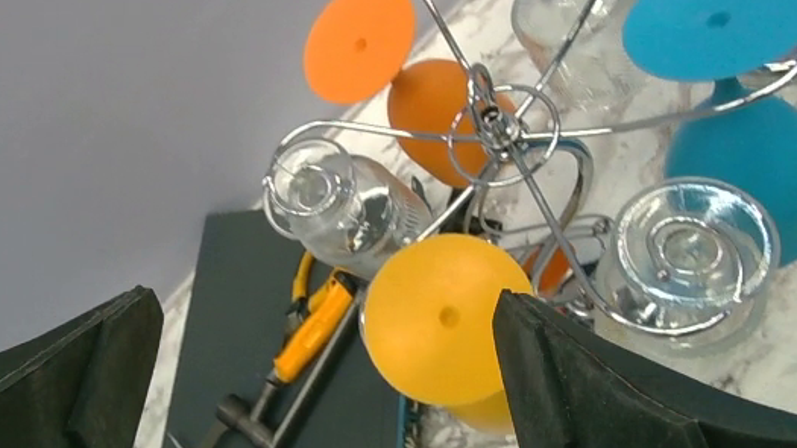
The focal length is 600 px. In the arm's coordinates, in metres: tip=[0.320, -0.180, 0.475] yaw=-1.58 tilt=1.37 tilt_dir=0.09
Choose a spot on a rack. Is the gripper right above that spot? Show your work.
Rack: at (507, 138)
Spot straight below the gripper: (465, 393)
Error right in the image: about 0.031 m
Error up in the image: about 0.121 m
Image right, in the arm's axes = (cos(yaw), sin(yaw)) = (cos(-1.58), sin(-1.58)) = (-0.009, -1.000)
Image up, in the arm's axes = (-sin(yaw), cos(yaw)) = (1.000, -0.009)
Move = error right * image right + error up * image up = 0.031 * (-0.009, -1.000) + 0.121 * (1.000, -0.009) = (0.121, -0.032) m
Goal = tip + move = (0.320, -0.180) + (0.121, -0.032) = (0.441, -0.212) m
Length of the move = sqrt(0.121^2 + (-0.032)^2) = 0.125 m
Lined up (within 0.02 m)? 0.125 >= 0.02, so no
